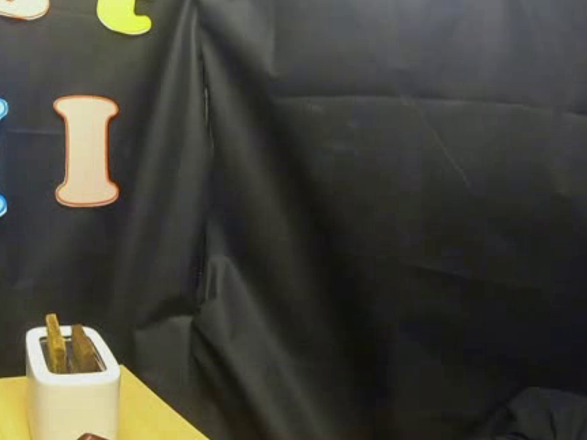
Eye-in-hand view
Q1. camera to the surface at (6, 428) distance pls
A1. ~49.5 centimetres

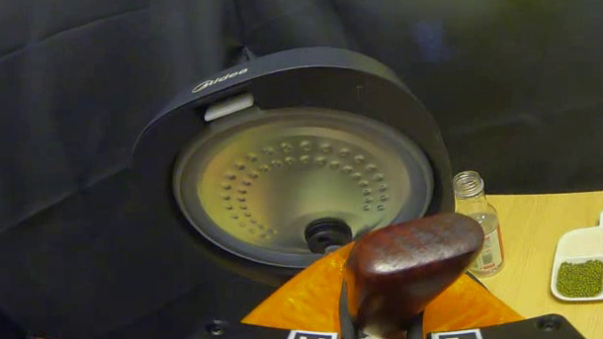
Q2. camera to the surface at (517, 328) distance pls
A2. ~6.2 centimetres

